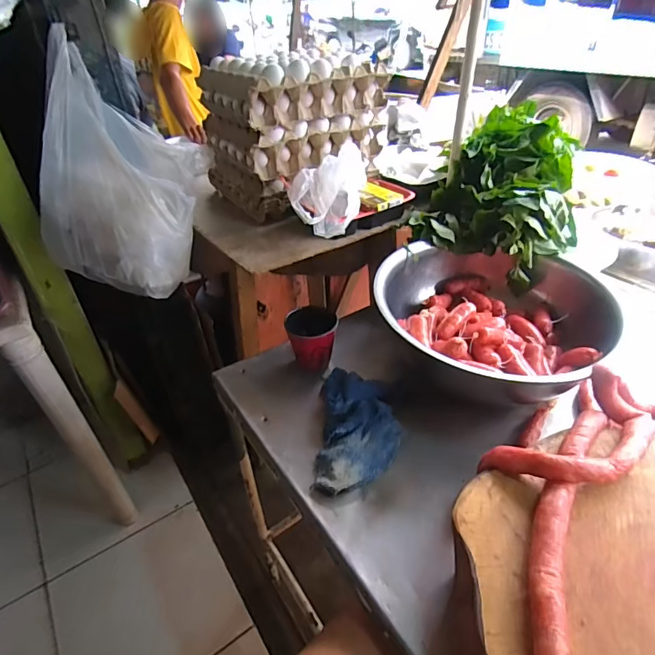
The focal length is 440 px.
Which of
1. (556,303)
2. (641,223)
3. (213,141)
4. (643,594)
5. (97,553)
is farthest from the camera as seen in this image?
(97,553)

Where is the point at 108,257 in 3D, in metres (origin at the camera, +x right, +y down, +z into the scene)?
(-0.411, -0.131, 0.828)

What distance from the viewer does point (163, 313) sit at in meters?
1.204

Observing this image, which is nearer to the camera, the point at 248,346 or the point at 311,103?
the point at 311,103

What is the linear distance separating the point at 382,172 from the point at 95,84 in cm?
58.1

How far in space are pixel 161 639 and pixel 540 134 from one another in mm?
1338

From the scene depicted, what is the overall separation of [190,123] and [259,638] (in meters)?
1.439

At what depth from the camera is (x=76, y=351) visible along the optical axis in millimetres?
1091

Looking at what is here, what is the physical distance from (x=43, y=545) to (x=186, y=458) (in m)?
0.411

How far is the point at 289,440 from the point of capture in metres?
0.637

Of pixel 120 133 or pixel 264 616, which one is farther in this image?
pixel 264 616

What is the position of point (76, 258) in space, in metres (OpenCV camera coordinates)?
(-0.475, -0.130, 0.837)

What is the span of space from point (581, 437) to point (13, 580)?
1.347 m

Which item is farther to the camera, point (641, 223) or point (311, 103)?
point (641, 223)

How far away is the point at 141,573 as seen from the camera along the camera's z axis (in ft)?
3.630

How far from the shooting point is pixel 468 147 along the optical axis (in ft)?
2.723

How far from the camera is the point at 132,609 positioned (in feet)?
3.466

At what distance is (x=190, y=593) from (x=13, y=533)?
1.783 feet

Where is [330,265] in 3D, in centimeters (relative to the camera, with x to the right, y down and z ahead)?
(0.6, -13.5, 97.3)

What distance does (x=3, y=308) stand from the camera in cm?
80.6

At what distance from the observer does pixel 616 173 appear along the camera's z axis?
1.321m

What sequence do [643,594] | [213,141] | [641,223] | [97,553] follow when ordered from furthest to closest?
[97,553]
[641,223]
[213,141]
[643,594]

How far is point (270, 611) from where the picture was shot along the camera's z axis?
105.1 cm
